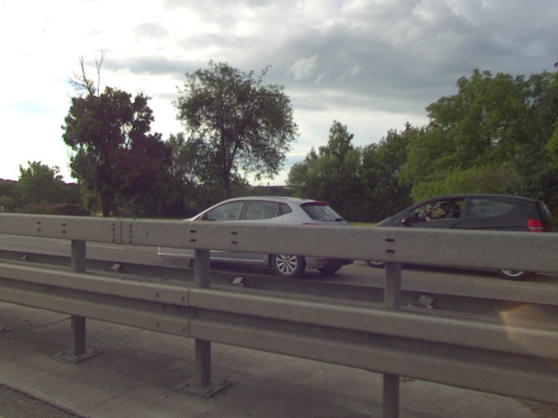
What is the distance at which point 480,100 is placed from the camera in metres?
48.3

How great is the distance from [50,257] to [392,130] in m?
74.8

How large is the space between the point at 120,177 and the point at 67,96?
15.1 feet

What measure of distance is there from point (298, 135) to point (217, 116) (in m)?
3.42

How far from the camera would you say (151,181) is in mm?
25916

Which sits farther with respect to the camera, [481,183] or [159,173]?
[481,183]

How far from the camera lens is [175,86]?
70.0ft

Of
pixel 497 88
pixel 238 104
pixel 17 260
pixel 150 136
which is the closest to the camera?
pixel 17 260

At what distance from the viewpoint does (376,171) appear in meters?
81.2

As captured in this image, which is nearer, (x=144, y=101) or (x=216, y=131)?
(x=216, y=131)

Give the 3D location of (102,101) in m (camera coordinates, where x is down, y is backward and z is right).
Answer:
(-4.66, -24.27, -7.89)

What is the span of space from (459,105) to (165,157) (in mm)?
32693

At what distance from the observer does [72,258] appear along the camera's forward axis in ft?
38.3

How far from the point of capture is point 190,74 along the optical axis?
22047 millimetres

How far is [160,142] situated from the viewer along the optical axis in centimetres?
2582

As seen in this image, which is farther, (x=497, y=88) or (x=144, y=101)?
(x=497, y=88)

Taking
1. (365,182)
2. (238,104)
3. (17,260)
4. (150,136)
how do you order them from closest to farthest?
1. (17,260)
2. (238,104)
3. (150,136)
4. (365,182)

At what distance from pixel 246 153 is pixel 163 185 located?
3.97 meters

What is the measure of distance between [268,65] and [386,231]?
2021 cm

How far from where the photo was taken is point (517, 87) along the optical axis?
48142 millimetres

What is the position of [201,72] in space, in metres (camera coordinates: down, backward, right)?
(-5.49, -22.94, -3.21)

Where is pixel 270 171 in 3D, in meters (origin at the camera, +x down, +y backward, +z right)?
(-1.50, -23.24, -0.40)

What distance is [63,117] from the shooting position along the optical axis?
2468 cm
